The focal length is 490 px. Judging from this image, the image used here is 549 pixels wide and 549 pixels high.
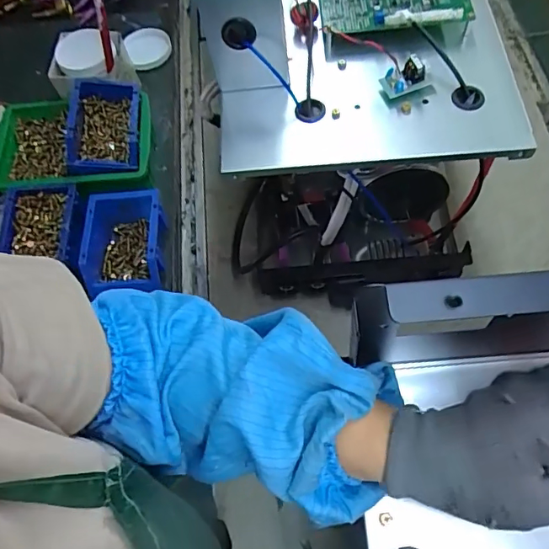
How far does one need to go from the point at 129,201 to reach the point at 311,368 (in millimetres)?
544

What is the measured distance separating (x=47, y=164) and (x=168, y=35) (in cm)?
37.4

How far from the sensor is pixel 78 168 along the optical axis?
2.514 feet

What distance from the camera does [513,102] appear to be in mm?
438

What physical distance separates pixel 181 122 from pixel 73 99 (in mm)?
204

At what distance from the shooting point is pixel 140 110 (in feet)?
2.701

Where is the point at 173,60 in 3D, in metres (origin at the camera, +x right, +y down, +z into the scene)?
(-0.201, -0.429, 0.984)

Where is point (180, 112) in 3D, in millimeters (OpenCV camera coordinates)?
(-180, -311, 944)

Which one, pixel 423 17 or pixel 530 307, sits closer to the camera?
pixel 530 307

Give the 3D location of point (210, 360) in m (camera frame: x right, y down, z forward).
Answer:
(-0.041, 0.056, 0.317)

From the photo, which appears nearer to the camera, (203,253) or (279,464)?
(279,464)

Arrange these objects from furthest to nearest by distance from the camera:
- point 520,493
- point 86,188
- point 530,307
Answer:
1. point 86,188
2. point 520,493
3. point 530,307

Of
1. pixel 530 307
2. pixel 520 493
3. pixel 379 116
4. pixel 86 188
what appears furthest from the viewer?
pixel 86 188

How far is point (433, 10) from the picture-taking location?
49.2 centimetres

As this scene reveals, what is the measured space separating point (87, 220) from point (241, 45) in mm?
400

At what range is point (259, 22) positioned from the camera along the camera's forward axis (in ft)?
1.427

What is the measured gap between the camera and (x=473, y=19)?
1.597 ft

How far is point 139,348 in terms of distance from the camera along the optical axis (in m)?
0.305

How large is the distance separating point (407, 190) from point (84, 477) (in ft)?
1.917

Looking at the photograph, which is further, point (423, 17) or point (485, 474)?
point (423, 17)

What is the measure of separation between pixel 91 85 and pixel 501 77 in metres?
0.626

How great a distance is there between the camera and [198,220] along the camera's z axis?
0.833 meters

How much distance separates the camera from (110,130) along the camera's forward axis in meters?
0.804
